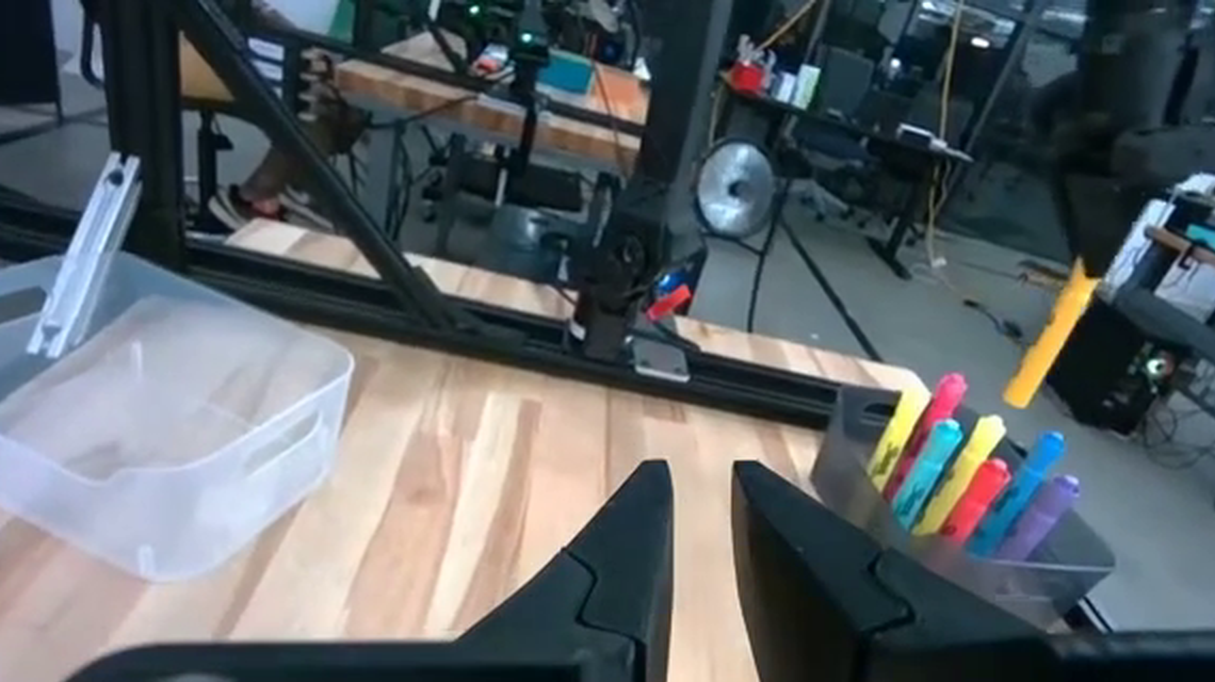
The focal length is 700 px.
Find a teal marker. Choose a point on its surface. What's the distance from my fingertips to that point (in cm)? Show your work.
Where the fingertips would meet: pixel (717, 497), depth ≈ 10.9 cm
Teal marker: pixel (945, 437), depth ≈ 45.2 cm
Ahead = object depth − fingertip depth = 45.2 − 10.9 = 34.3 cm
Right of the fingertips ≈ 18.2 cm
Down from the fingertips ≈ 2.0 cm
Straight-line distance = √(ahead² + right² + down²) = √(34.3² + 18.2² + 2.0²) = 38.9 cm
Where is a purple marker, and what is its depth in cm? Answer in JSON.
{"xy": [1060, 491], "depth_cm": 43.5}
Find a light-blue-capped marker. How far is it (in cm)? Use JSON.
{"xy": [1049, 448], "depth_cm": 48.5}
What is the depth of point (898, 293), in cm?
406.1
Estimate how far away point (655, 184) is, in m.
0.55
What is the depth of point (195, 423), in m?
0.43
